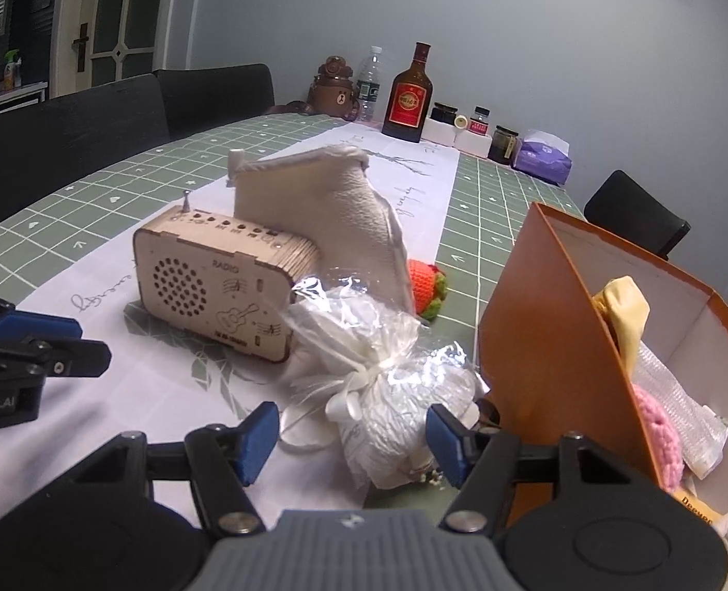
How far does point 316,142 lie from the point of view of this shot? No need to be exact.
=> 71 cm
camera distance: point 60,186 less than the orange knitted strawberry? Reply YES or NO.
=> NO
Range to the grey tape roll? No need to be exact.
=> Not in frame
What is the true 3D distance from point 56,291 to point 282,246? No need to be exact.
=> 20 cm
